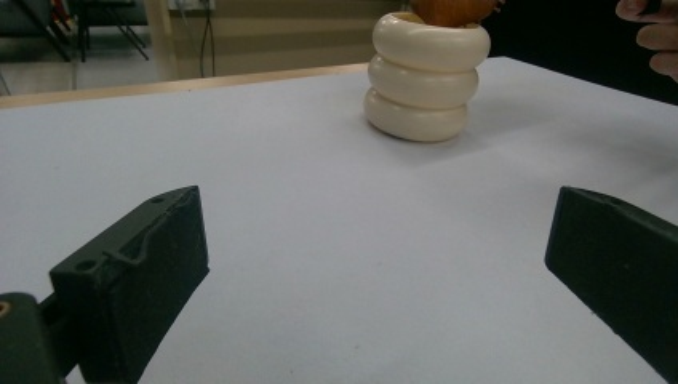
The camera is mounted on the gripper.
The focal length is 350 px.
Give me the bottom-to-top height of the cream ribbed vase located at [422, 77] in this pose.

I'd say 9.8 cm.

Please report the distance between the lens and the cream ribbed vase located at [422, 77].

Somewhere near 29.2 cm.

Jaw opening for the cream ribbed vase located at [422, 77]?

10.1 cm or so.

